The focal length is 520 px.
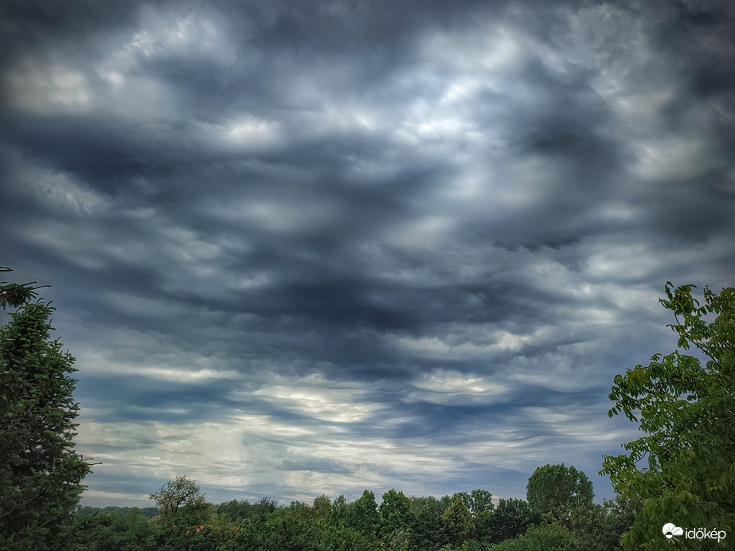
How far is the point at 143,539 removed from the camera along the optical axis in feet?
227

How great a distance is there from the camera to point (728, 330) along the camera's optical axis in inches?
574

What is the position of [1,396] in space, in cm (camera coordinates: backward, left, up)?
(-1767, 1253, -413)

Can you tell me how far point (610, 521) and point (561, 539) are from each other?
10.7 m

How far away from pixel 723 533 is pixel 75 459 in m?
27.9

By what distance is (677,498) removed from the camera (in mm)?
11836

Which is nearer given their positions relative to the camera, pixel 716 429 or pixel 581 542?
pixel 716 429

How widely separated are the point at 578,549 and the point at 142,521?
2444 inches

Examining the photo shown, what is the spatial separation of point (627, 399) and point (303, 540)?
5457cm

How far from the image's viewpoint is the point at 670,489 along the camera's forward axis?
1370cm

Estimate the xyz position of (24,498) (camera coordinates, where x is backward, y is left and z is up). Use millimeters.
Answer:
(-21688, 14405, -9375)

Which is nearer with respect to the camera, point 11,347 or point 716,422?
point 716,422

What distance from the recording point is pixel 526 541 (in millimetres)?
58062

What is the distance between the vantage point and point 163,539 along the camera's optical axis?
2842 inches

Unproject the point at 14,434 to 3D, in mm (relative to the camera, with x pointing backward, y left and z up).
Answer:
(-17594, 12011, -5409)

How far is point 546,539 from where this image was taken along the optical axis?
57.5m

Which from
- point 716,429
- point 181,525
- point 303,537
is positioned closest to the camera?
point 716,429

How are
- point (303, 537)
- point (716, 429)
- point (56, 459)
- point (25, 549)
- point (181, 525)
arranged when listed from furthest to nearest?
1. point (181, 525)
2. point (303, 537)
3. point (56, 459)
4. point (25, 549)
5. point (716, 429)

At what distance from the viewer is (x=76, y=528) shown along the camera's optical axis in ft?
87.3

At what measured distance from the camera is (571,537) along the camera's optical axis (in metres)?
60.8

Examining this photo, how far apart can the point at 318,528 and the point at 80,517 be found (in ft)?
153

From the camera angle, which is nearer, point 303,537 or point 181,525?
point 303,537

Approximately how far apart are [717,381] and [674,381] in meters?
1.29
